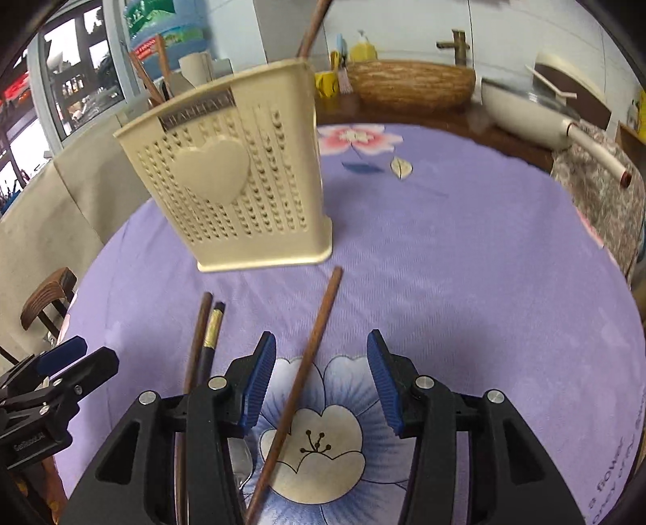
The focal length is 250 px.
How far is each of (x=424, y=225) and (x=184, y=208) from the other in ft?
0.694

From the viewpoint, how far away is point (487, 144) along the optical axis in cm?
41.0

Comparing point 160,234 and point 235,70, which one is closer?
point 160,234

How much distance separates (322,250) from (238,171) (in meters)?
0.095

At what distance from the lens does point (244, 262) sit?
0.217m

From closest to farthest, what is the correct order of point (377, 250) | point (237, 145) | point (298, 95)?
point (298, 95) → point (237, 145) → point (377, 250)

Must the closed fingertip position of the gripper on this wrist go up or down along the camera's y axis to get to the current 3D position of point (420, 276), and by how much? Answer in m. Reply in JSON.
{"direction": "up", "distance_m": 0.034}

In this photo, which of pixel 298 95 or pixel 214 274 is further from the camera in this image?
pixel 214 274

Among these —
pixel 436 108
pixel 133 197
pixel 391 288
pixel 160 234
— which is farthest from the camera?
pixel 133 197

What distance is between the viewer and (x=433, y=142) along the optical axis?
34.8 cm

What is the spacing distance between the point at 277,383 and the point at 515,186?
0.349 meters

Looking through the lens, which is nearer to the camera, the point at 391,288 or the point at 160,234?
the point at 391,288

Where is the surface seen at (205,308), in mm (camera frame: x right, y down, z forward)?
(-99, 30, 192)

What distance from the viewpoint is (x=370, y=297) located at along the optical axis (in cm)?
17.9

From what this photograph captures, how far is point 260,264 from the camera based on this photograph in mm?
214

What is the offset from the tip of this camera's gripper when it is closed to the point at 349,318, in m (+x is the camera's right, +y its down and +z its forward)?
(0.018, -0.005, 0.042)

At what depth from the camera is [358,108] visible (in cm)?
57.7

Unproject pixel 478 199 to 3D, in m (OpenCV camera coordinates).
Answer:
(0.178, -0.084, 0.234)

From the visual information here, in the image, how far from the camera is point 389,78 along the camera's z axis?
1.443ft

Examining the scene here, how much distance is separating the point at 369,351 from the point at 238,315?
0.372 feet

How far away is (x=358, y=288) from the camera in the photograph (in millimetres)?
186

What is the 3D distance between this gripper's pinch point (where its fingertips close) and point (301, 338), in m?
0.041

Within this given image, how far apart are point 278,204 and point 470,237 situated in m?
0.171

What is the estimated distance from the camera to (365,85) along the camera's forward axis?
506 millimetres

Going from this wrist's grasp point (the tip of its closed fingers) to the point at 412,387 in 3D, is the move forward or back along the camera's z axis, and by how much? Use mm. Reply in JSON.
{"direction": "back", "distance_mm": 54}

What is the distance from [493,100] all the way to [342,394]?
2.122 ft

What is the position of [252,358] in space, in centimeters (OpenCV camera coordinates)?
(-2.9, 3.5, 9.6)
